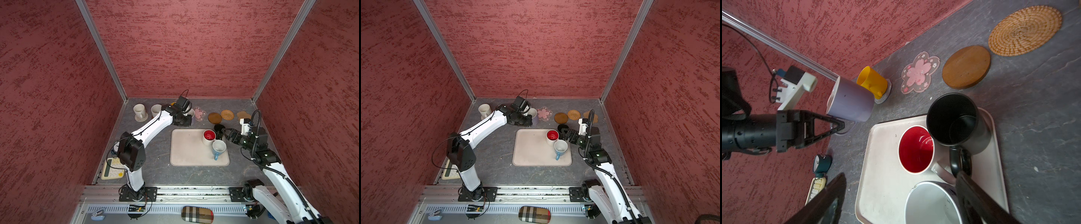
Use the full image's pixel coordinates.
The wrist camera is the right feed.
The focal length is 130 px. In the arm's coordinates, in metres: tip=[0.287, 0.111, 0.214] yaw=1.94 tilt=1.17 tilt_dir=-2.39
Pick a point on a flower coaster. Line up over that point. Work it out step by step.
Flower coaster: at (919, 72)
Spot straight below the gripper: (975, 189)
Gap right in the picture ≈ -0.077 m
Gap up in the picture ≈ 0.316 m
Picture right, in the arm's axes = (cos(yaw), sin(yaw)) = (cos(1.94), sin(1.94)) = (-0.361, 0.933)
Picture up, in the arm's axes = (-sin(yaw), cos(yaw)) = (-0.933, -0.361)
Move = gap right · picture right + gap up · picture up = -0.077 · (-0.361, 0.933) + 0.316 · (-0.933, -0.361) = (-0.267, -0.186) m
Goal = tip + move = (0.287, 0.111) + (-0.267, -0.186) = (0.020, -0.075) m
Length of the move = √((-0.267)² + (-0.186)²) = 0.325 m
Lined up to begin with (within 0.02 m)? 0.325 ≥ 0.02, so no
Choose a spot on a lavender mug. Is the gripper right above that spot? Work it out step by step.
Lavender mug: at (849, 100)
Spot straight below the gripper: (975, 189)
Gap right in the picture ≈ -0.147 m
Gap up in the picture ≈ 0.145 m
Picture right, in the arm's axes = (cos(yaw), sin(yaw)) = (cos(1.94), sin(1.94)) = (-0.361, 0.933)
Picture up, in the arm's axes = (-sin(yaw), cos(yaw)) = (-0.933, -0.361)
Move = gap right · picture right + gap up · picture up = -0.147 · (-0.361, 0.933) + 0.145 · (-0.933, -0.361) = (-0.082, -0.189) m
Goal = tip + move = (0.287, 0.111) + (-0.082, -0.189) = (0.205, -0.078) m
Length of the move = √((-0.082)² + (-0.189)²) = 0.206 m
Lined up (within 0.02 m)? 0.206 ≥ 0.02, so no
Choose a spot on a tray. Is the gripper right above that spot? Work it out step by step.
Tray: at (883, 173)
Spot straight below the gripper: (975, 189)
Gap right in the picture ≈ -0.239 m
Gap up in the picture ≈ 0.039 m
Picture right, in the arm's axes = (cos(yaw), sin(yaw)) = (cos(1.94), sin(1.94)) = (-0.361, 0.933)
Picture up, in the arm's axes = (-sin(yaw), cos(yaw)) = (-0.933, -0.361)
Move = gap right · picture right + gap up · picture up = -0.239 · (-0.361, 0.933) + 0.039 · (-0.933, -0.361) = (0.050, -0.237) m
Goal = tip + move = (0.287, 0.111) + (0.050, -0.237) = (0.337, -0.126) m
Length of the move = √(0.050² + (-0.237)²) = 0.242 m
Lined up (within 0.02 m)? 0.242 ≥ 0.02, so no
